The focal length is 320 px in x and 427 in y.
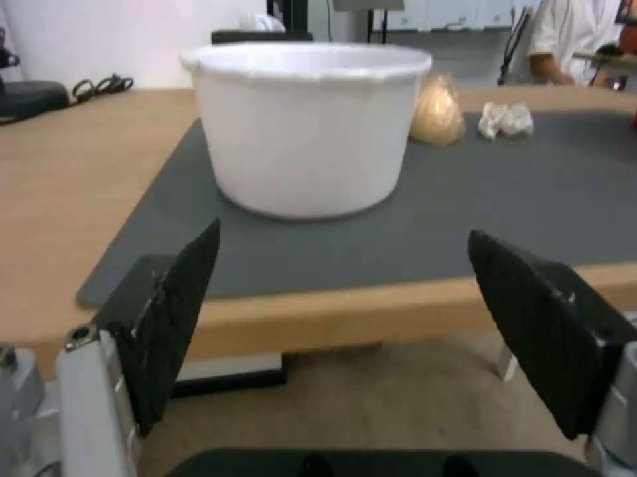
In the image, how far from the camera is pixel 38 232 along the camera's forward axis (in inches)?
10.56

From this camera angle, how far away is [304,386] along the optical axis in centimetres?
116.2

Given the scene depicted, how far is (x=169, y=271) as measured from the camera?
9.4 cm

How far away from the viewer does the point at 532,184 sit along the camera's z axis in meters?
0.33

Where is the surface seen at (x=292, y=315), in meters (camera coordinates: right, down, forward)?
(-0.017, 0.037, 0.213)

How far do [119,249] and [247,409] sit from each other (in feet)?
3.15

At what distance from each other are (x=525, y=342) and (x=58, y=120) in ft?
2.14

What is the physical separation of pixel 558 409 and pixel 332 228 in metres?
0.20

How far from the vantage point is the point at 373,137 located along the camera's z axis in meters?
0.25

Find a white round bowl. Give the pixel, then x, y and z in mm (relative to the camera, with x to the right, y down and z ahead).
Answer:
(306, 125), at (-9, -62, 231)

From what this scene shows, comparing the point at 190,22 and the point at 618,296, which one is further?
the point at 190,22

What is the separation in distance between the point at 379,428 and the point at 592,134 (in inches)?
33.49

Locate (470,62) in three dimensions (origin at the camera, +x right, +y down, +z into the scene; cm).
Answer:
(138.5, -121.3, 291.2)

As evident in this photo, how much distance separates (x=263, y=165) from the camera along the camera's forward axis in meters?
0.25

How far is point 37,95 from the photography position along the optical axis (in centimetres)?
53.2

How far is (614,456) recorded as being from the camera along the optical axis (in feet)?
0.23

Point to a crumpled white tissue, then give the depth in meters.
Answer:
(507, 120), 0.456 meters

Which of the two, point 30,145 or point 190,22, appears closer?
point 30,145

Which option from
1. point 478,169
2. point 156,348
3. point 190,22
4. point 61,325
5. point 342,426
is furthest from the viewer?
point 342,426
